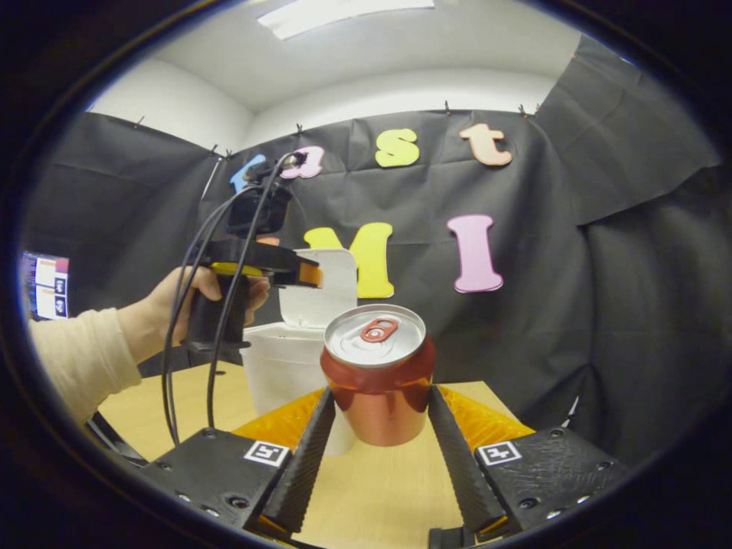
Depth to pixel (x=491, y=371), please.
70 centimeters
Check whether pixel (x=224, y=387) lies at a greater depth than pixel (x=300, y=203).
no
Is the separation between pixel (x=332, y=252) and the camera under 30 centimeters?
no
Nearer to camera: pixel (x=309, y=146), or pixel (x=429, y=192)?
pixel (x=429, y=192)
Can you tell if pixel (x=260, y=354) is more than 20 centimeters away from the camera?
yes
Can you estimate how far pixel (x=224, y=387) is from pixel (x=332, y=252)?
67 centimeters
